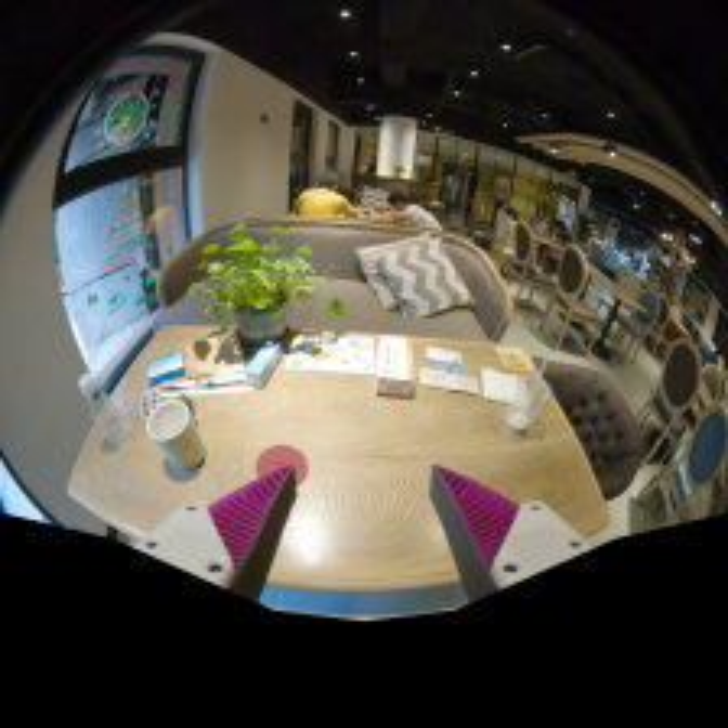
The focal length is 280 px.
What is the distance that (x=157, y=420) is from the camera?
38.0 centimetres

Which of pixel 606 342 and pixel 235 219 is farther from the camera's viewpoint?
pixel 606 342

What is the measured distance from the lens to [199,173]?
50.44 inches

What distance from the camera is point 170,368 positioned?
21.90 inches

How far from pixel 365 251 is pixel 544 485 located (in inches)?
54.11

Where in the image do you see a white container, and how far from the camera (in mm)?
(518, 401), 524 mm

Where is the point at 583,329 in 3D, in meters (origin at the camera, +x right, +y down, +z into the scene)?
(2.620, -0.398, 2.628)

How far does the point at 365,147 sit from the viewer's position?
4.788m

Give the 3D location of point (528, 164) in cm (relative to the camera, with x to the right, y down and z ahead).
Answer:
(367.1, -446.6, 430.7)

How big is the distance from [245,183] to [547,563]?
2.731m

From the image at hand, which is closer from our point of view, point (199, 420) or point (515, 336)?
point (199, 420)

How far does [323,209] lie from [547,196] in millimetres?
5930

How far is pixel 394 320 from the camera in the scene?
1.272m

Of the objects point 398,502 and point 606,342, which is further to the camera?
point 606,342

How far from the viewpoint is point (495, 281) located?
1253mm

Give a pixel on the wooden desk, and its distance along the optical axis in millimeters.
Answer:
(359, 456), 472 millimeters

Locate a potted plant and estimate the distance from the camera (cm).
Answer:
(255,287), 55.7 cm

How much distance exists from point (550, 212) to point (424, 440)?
23.516ft

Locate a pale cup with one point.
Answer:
(173, 427)

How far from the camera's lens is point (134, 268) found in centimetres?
109.4

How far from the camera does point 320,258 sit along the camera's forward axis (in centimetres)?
151.6
